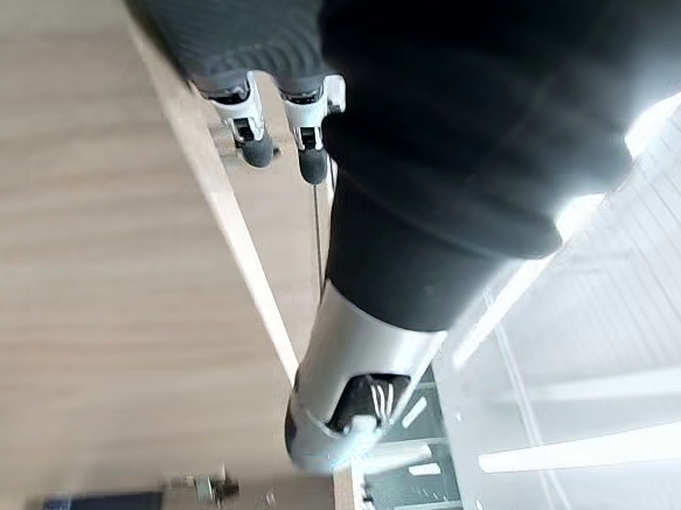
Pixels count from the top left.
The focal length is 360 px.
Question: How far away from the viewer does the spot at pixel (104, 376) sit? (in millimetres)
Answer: 191 millimetres

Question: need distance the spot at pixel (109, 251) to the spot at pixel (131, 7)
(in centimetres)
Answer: 7.1 centimetres

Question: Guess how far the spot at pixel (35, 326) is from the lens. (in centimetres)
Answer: 14.8 centimetres

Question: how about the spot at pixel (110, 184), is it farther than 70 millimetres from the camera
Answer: Yes

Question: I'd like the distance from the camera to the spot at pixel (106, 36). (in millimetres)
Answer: 95 millimetres

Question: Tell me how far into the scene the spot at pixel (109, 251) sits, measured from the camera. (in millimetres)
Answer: 122 millimetres

